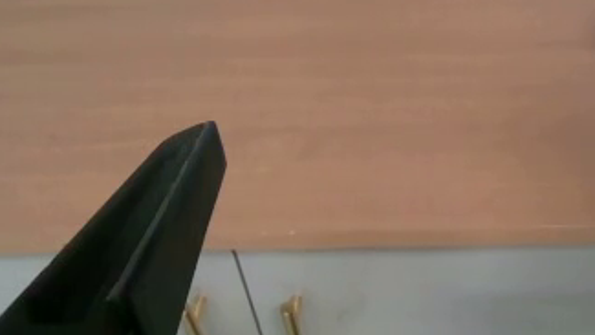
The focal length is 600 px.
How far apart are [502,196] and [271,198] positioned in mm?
169

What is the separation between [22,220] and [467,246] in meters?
0.323

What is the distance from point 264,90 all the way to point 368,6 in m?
0.188

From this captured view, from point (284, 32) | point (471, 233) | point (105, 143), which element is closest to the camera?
point (471, 233)

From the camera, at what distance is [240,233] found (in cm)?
42.5

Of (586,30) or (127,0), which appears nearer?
(586,30)

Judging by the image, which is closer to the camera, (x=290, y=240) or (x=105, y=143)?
(x=290, y=240)

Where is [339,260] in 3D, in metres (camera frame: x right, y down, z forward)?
(0.031, 0.066, 0.427)

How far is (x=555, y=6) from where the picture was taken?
0.621m

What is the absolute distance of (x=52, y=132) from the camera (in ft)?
1.818

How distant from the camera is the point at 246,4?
0.702m

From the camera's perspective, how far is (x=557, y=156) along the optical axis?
0.439 meters

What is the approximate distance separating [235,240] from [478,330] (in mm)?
225

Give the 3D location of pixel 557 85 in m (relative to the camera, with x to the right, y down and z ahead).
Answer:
(0.235, -0.075, 0.510)

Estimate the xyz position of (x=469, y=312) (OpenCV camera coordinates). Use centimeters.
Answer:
(13.9, 11.8, 47.0)

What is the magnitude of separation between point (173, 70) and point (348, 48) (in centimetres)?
17.3

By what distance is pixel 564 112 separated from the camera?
47.9 centimetres

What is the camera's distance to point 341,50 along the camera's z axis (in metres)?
0.599

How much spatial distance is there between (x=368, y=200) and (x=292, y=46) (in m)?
0.242

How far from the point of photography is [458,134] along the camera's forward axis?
0.475 meters

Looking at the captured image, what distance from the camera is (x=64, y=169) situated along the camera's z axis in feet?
1.682

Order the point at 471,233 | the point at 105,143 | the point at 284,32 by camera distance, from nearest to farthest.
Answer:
the point at 471,233, the point at 105,143, the point at 284,32

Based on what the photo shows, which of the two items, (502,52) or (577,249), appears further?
(502,52)
